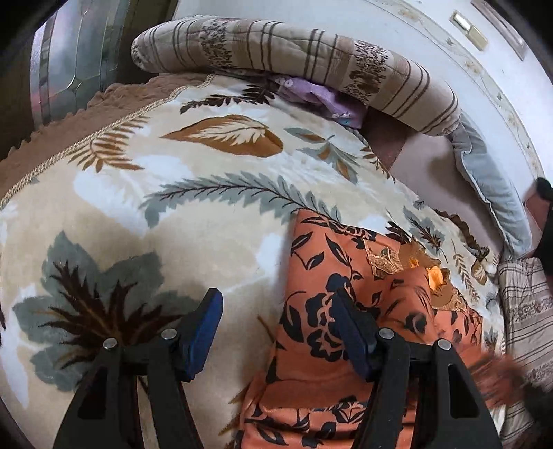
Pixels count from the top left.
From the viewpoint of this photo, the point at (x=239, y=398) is 10.9 cm away.
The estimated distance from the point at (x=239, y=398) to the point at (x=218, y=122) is 33.4 cm.
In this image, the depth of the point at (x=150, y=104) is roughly 25.7 cm.
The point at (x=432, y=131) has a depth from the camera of 31.6 cm.
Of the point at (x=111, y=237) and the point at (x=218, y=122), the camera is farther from the point at (x=218, y=122).
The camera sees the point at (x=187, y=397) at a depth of 9.5 cm.
